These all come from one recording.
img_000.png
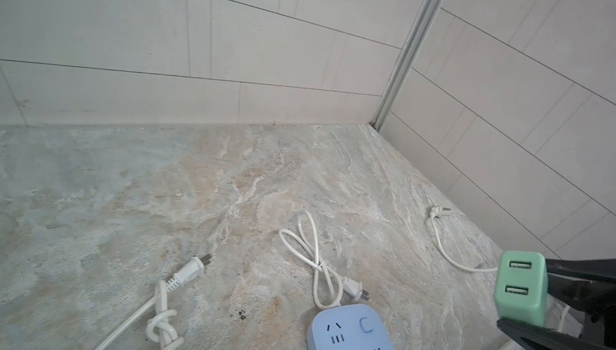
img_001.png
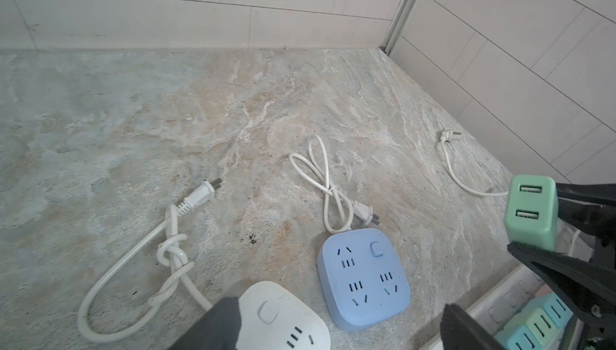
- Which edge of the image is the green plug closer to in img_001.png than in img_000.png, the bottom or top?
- Top.
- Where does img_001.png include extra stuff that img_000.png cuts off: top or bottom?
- Bottom.
